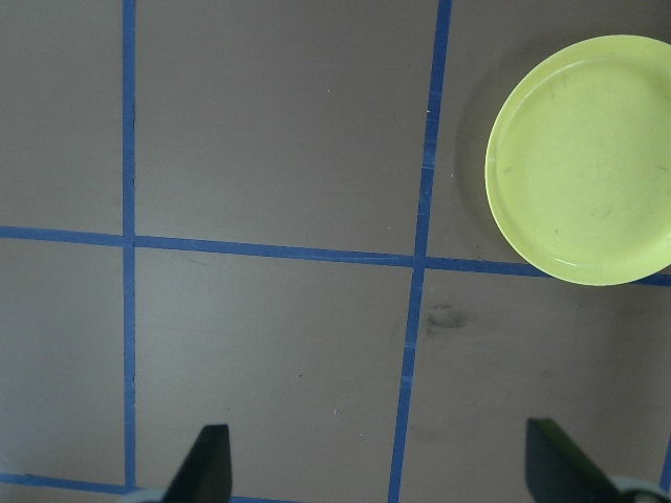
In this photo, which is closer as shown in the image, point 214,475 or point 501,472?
point 214,475

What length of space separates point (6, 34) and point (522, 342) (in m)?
0.486

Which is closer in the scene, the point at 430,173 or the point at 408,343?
the point at 430,173

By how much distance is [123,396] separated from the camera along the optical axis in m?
0.435

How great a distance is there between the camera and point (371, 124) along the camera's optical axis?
1.247ft

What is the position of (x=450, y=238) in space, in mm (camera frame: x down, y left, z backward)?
(-10, -90, -394)

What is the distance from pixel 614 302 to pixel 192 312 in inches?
13.92

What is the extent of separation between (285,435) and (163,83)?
1.036 ft

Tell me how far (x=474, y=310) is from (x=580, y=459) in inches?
11.43

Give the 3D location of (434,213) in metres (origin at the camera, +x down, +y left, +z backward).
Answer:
(-0.030, -0.077, -0.391)

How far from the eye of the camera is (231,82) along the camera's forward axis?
379 mm

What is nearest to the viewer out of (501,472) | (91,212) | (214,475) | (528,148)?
(214,475)

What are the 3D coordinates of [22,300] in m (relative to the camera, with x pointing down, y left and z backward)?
(0.043, 0.277, -0.422)

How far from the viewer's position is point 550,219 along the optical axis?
384mm

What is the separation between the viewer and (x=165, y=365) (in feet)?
1.401

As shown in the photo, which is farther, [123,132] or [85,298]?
[85,298]

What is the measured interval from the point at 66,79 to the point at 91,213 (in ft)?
0.354

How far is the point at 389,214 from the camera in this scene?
393mm

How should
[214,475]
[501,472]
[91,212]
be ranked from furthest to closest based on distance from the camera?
[501,472], [91,212], [214,475]

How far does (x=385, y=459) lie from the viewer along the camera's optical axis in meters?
0.435

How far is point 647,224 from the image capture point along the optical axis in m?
0.380

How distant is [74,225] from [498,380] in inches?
15.06

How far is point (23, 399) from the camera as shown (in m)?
0.440
